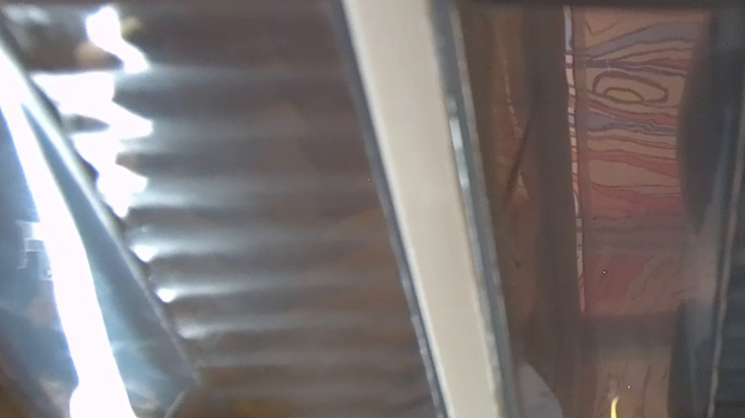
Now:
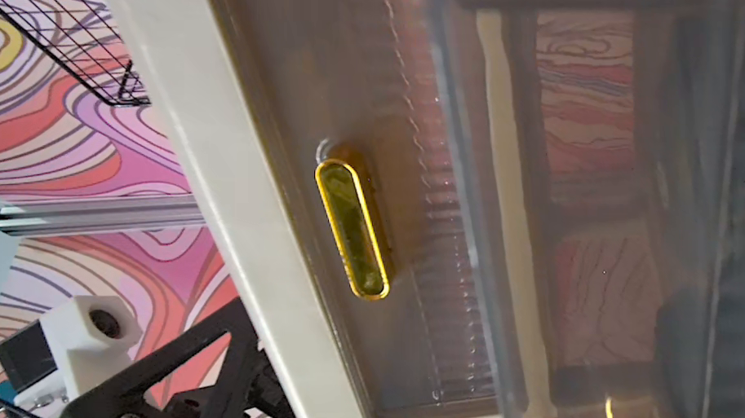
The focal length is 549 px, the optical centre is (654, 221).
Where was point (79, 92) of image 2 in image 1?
hidden
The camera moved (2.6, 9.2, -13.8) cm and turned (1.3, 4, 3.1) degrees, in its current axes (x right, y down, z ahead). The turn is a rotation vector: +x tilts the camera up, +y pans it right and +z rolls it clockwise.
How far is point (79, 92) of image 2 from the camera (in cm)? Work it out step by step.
In image 1: hidden, so can't triangulate
Estimated depth ≈ 64.4 cm
